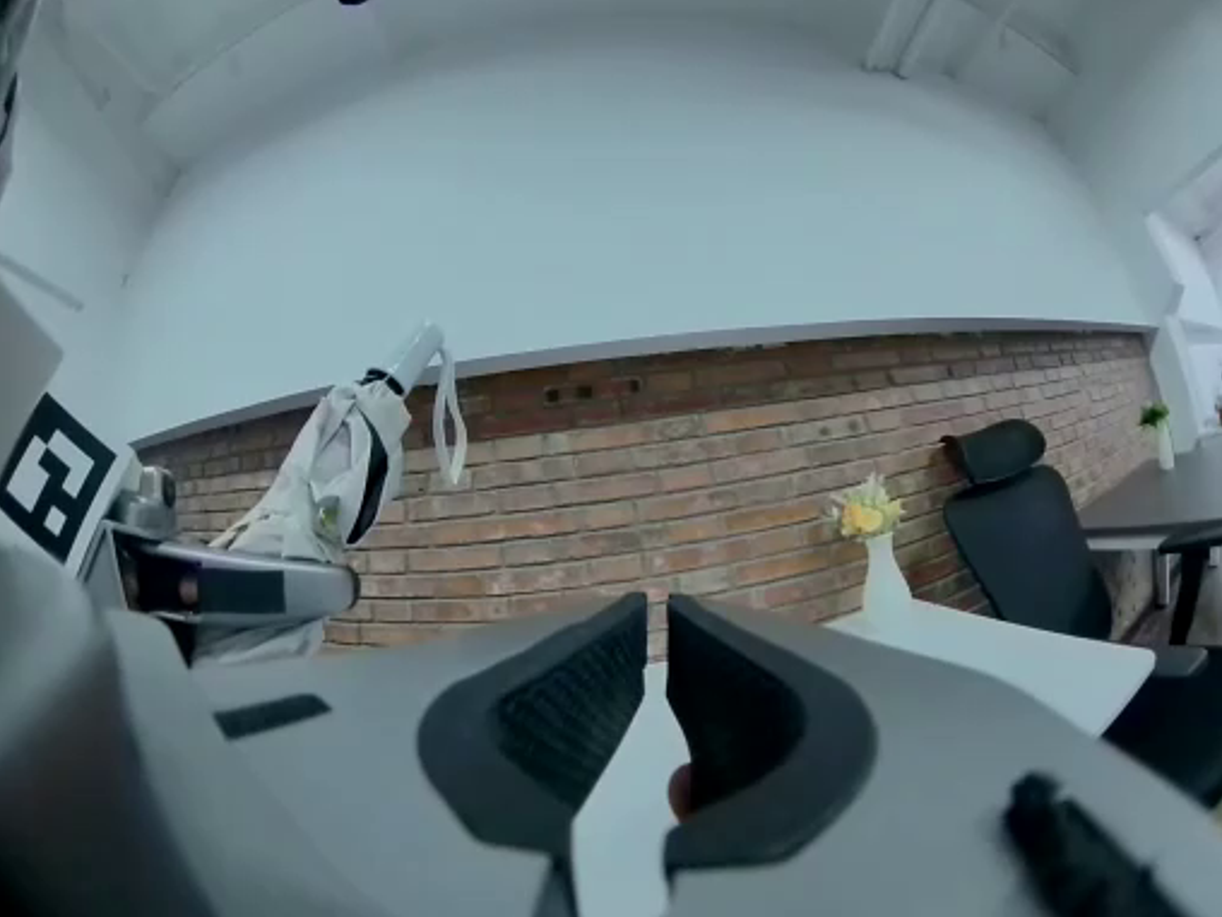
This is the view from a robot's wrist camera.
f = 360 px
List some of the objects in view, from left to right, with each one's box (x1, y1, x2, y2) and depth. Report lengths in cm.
1. yellow flower bouquet: [825, 474, 902, 539], 62.9 cm
2. white flower vase: [864, 534, 914, 631], 61.6 cm

